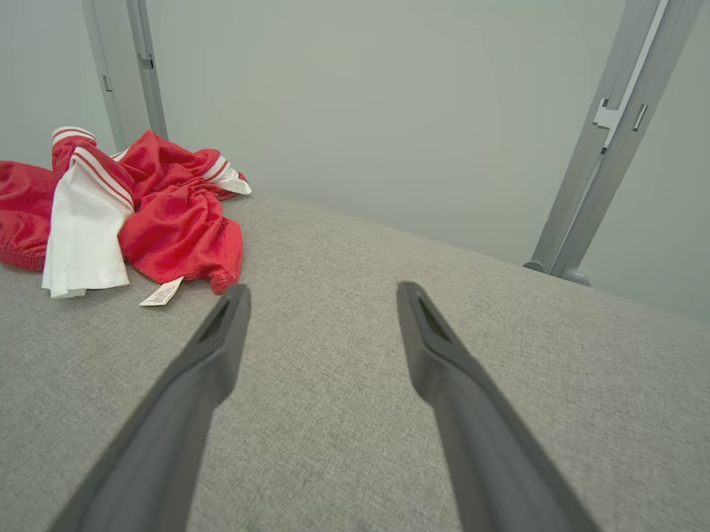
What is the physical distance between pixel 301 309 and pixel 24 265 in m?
0.260

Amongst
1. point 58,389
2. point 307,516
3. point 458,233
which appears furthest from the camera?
point 458,233

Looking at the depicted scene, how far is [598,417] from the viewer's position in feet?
0.756

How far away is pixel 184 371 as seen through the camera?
0.240 feet

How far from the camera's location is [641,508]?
0.188 metres

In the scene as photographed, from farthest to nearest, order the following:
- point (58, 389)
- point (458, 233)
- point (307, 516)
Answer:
point (458, 233) > point (58, 389) > point (307, 516)

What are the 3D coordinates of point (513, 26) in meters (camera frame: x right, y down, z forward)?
(0.226, -0.343, 0.540)

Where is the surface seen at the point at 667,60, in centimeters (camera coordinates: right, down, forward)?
(39.6, -26.2, 49.0)

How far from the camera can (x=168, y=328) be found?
0.255 meters

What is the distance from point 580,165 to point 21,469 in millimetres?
709

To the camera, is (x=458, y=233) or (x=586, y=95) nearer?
(x=586, y=95)

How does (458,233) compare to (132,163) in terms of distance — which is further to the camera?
(458,233)

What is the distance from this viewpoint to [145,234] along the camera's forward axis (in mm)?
299

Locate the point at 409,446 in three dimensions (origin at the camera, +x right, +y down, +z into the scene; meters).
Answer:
(0.029, 0.097, 0.200)

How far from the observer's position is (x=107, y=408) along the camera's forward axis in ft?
0.656

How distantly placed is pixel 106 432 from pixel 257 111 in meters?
0.748

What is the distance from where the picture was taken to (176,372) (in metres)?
0.072

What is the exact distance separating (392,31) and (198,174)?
16.50 inches

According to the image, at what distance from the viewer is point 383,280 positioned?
0.331 meters

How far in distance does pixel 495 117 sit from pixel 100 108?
34.11 inches

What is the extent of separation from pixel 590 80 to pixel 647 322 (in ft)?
1.220

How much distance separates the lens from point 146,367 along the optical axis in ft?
0.737

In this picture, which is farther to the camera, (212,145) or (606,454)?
(212,145)
